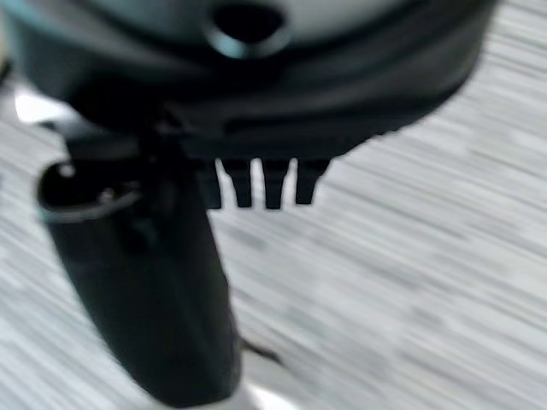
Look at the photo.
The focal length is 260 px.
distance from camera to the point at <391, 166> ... 640 mm
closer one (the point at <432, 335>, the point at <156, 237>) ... the point at <156, 237>
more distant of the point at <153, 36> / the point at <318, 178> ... the point at <318, 178>
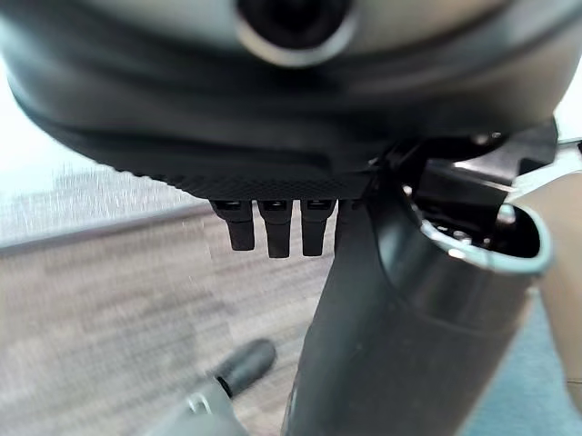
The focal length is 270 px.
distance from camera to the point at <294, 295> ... 599 mm
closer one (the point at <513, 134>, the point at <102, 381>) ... the point at <513, 134>
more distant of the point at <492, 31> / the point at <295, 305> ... the point at <295, 305>
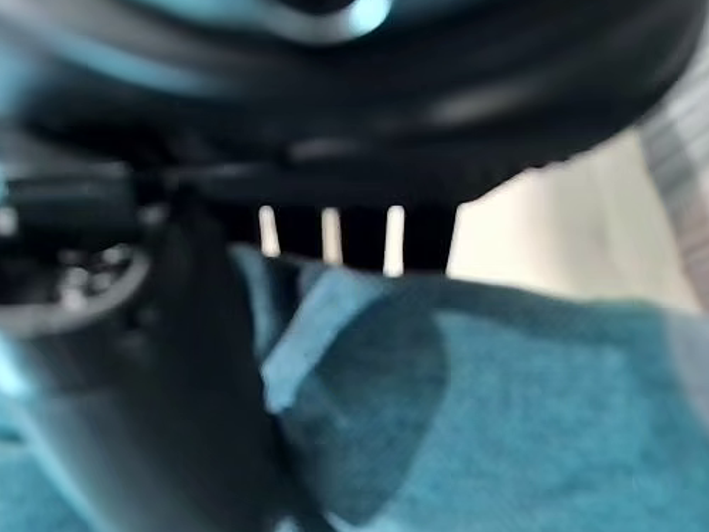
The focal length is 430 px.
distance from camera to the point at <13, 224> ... 62 mm
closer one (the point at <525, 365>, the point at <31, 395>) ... the point at <31, 395>
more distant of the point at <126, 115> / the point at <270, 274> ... the point at <270, 274>
